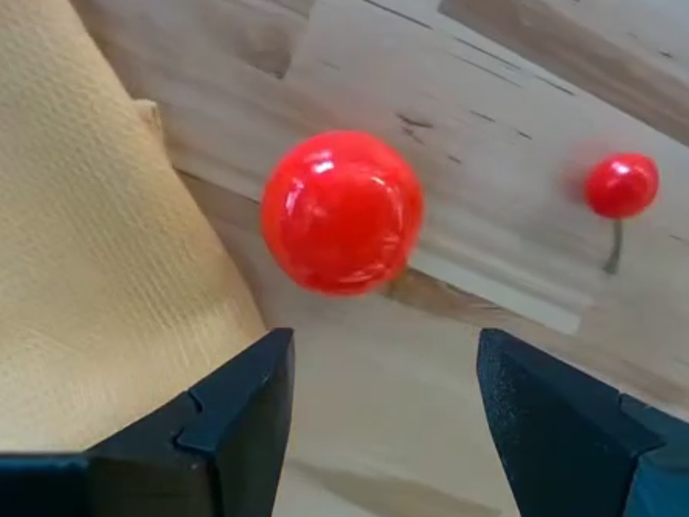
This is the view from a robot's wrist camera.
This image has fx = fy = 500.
With image x growing to the right, if the target is the red toy tomato at column 342, row 211 and the gripper is at the small red cherry at column 621, row 185, is the error (target x minus gripper x) positive or negative? Answer in JSON. -> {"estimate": "negative"}
Suppose the red toy tomato at column 342, row 211 is to be moved into the small red cherry at column 621, row 185's column of the photo. Is the needed shift toward the right? Answer in JSON. -> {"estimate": "yes"}
